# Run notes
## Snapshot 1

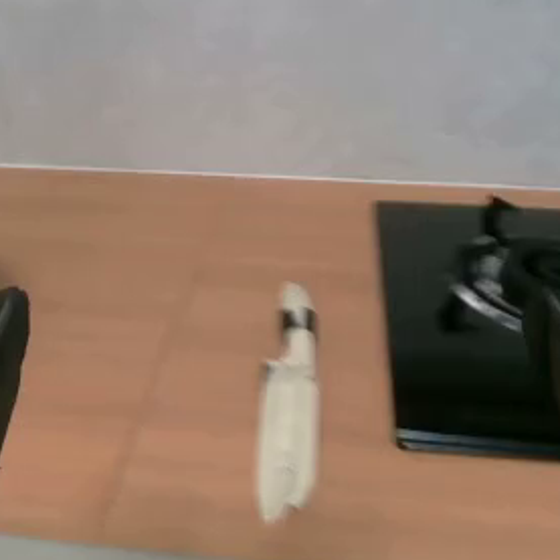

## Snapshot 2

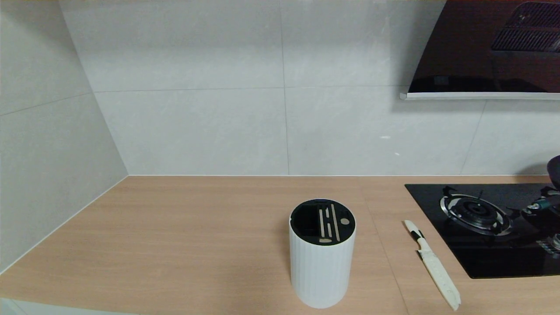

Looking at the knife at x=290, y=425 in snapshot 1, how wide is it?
Approx. 4.3 cm.
